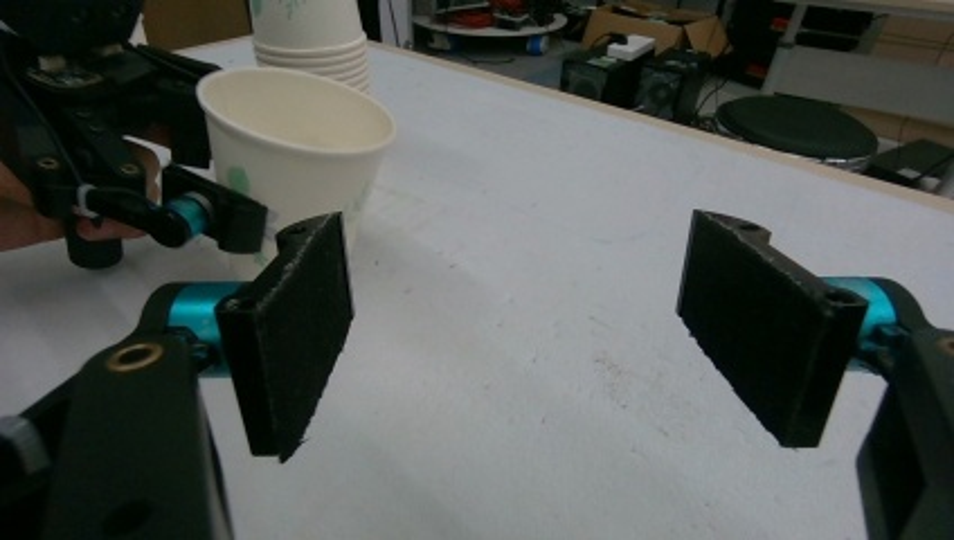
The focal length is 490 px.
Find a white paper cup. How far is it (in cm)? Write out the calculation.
Pixel: (293, 23)
Endpoints: (253, 24), (361, 24)
Apparent size = 361 − 253 = 108 px
Physical size ≈ 6.4 cm
Distance = focal length × physical size ÷ apparent size = 490 × 6.4 ÷ 108 = 29.0 cm
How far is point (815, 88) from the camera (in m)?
1.53
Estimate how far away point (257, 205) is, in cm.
19.4
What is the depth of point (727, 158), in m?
0.40
